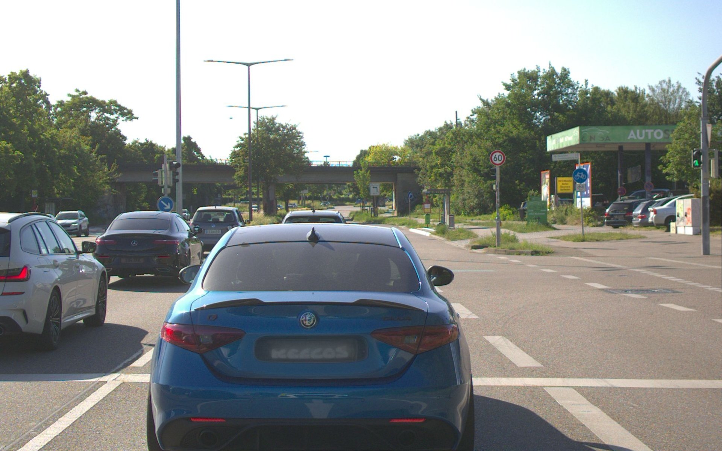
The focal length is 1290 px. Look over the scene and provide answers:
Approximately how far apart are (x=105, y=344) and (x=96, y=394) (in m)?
3.79

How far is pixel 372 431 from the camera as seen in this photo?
639 centimetres

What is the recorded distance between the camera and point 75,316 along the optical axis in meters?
14.1

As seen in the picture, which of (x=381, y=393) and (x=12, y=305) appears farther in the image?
(x=12, y=305)

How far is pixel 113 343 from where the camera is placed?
558 inches

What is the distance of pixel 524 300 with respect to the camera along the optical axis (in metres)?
21.4

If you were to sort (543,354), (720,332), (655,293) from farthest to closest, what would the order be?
(655,293), (720,332), (543,354)

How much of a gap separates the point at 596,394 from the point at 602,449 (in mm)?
2464

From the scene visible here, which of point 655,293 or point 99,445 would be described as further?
point 655,293

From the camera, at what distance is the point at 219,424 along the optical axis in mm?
6388

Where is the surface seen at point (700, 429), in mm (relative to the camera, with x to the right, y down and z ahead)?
(2412, 1461, 9081)

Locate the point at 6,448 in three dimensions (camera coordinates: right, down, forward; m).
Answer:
(-2.22, 1.42, 8.10)

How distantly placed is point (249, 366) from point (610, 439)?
3106 mm

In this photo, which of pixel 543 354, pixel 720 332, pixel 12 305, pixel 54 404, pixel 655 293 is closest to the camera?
pixel 54 404

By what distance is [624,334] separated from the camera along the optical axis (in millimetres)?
15663

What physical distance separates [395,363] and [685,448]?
280 centimetres

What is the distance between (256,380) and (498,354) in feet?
24.0

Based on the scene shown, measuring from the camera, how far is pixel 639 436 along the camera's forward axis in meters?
8.70

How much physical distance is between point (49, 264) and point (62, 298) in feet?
1.67

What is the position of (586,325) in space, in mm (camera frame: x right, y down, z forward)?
(2970, 1356, 16771)

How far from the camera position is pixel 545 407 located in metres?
9.93

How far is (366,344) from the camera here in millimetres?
6446

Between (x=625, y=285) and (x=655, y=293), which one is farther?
(x=625, y=285)
